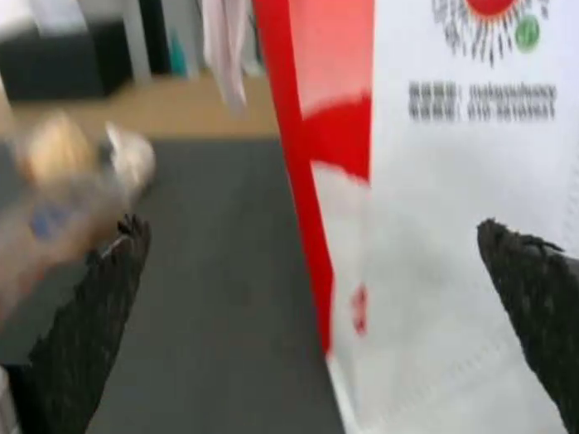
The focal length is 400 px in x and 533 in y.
Find any bag. Give the pixel, then the depth in mm. Don't guess: give "none" if it isn't shown.
Answer:
(497, 185), 181 millimeters
how far away is point (345, 134) from point (329, 216)
I need it in mm.
Answer:
Around 38 millimeters, point to point.
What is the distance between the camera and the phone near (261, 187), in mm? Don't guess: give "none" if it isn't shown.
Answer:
none
